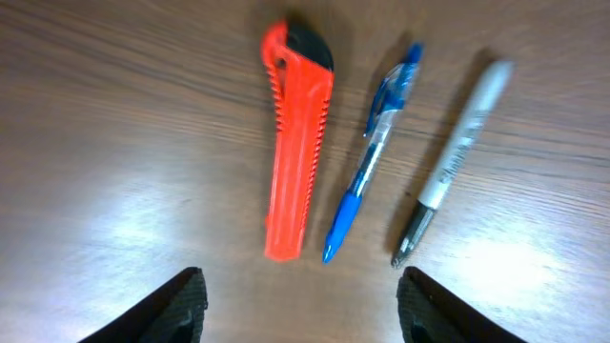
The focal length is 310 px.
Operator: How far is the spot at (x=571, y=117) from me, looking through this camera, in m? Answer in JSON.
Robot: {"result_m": 0.172}
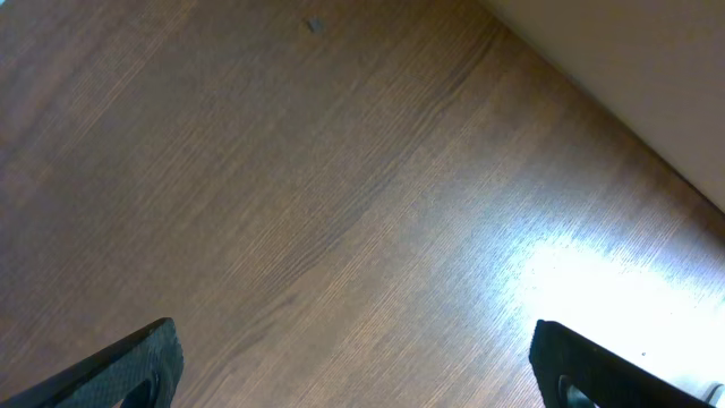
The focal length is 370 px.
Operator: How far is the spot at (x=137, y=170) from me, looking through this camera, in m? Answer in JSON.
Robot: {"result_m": 0.378}
